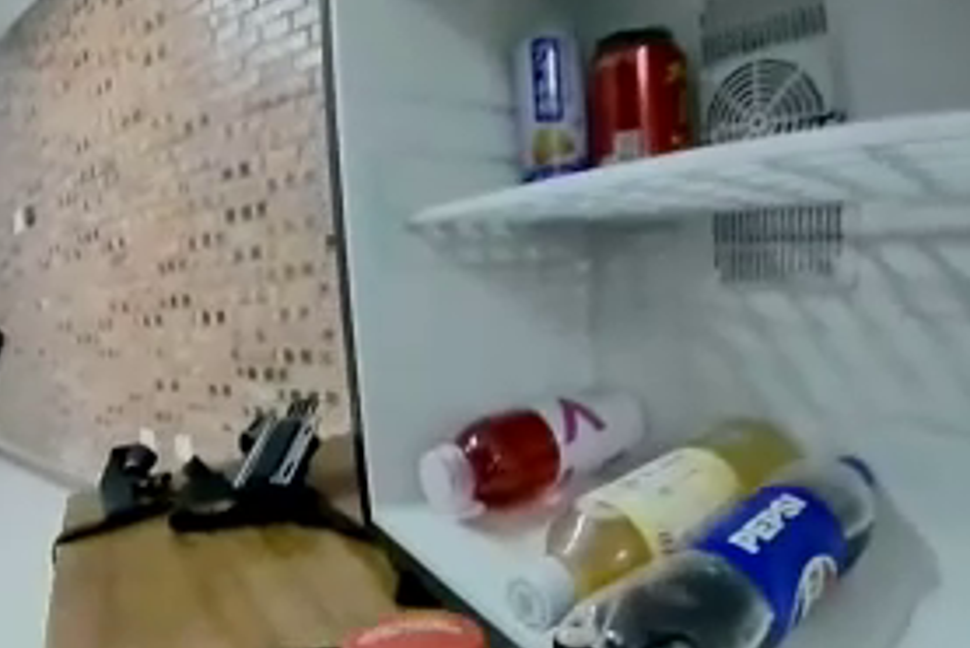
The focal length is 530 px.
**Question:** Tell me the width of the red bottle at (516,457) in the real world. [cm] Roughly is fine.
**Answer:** The red bottle at (516,457) is approximately 6 cm in width.

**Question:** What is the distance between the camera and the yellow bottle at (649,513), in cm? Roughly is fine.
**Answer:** The camera is separated from the yellow bottle at (649,513) by 23 cm.

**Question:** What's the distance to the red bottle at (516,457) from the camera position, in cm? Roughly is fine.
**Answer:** In this image, the depth of the red bottle at (516,457) is roughly 35 cm.

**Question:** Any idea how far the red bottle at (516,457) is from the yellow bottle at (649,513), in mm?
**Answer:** The distance of the red bottle at (516,457) from the yellow bottle at (649,513) is about 129 mm.

